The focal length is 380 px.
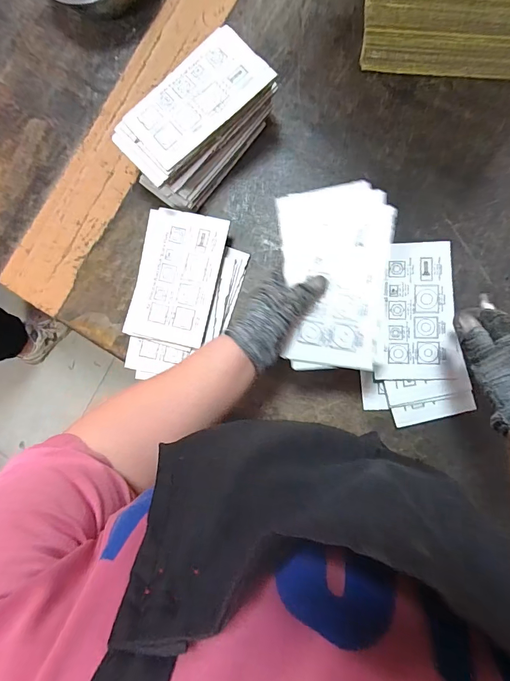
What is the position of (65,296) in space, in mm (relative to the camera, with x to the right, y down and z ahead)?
(-272, -63, 544)

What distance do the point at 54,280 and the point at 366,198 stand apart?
437 millimetres

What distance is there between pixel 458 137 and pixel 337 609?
1.761ft

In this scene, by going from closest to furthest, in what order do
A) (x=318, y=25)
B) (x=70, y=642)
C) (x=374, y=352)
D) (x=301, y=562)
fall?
(x=70, y=642), (x=301, y=562), (x=374, y=352), (x=318, y=25)

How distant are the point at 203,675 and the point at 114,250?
1.654 ft

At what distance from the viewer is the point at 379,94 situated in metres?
0.501

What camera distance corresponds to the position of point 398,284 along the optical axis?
1.515 ft

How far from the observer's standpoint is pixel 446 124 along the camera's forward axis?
0.484 m

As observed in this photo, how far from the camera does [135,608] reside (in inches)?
5.60

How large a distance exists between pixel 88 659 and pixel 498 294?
0.513m

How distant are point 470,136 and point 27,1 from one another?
0.677 meters

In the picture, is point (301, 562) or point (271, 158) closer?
point (301, 562)

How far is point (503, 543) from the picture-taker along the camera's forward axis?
20.9 centimetres

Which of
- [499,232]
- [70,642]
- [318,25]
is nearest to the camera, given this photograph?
[70,642]

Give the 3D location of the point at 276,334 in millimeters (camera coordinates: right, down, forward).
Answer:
(21, -5, 368)

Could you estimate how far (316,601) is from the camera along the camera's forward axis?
161 mm

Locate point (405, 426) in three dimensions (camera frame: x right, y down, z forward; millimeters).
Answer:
(181, 103, 456)

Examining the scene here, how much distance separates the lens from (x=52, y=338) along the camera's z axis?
130.9 centimetres

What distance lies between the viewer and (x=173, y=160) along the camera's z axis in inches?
17.06

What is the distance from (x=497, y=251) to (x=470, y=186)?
0.087 metres

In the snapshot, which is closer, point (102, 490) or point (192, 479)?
point (192, 479)

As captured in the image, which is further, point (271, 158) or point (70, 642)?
point (271, 158)

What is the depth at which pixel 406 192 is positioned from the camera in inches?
18.91
